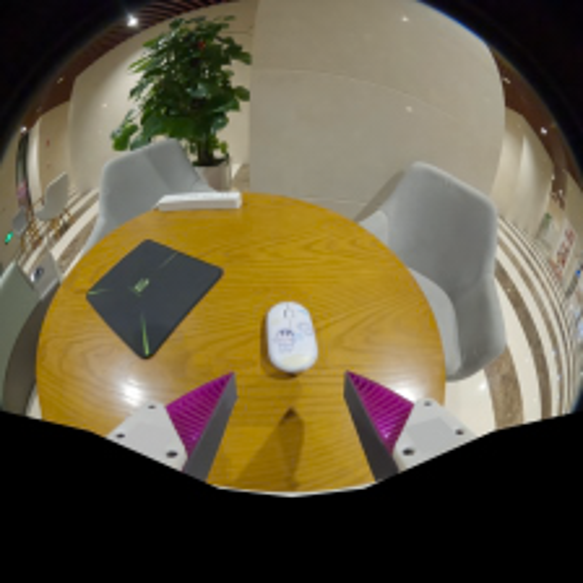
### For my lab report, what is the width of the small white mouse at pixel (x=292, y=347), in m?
0.054 m

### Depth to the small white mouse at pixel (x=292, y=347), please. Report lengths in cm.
26.1 cm

